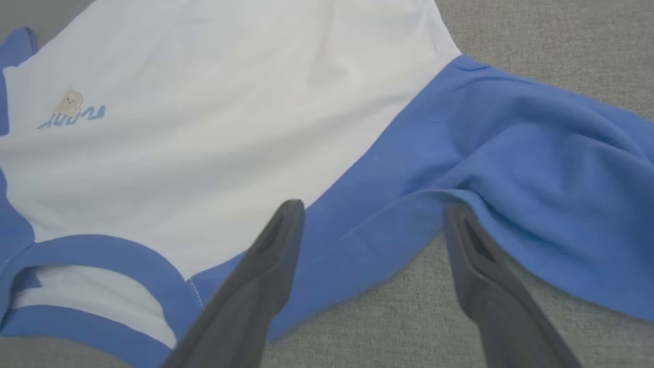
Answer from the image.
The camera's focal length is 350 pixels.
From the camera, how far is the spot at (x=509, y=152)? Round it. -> Maybe 15 cm.
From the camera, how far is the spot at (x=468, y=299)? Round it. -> Maybe 8 cm.
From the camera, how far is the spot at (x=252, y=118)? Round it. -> Maybe 22 cm.
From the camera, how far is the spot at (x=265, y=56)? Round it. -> Maybe 23 cm.
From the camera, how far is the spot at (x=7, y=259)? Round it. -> Maybe 24 cm.
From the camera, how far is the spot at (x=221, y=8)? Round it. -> Maybe 26 cm.
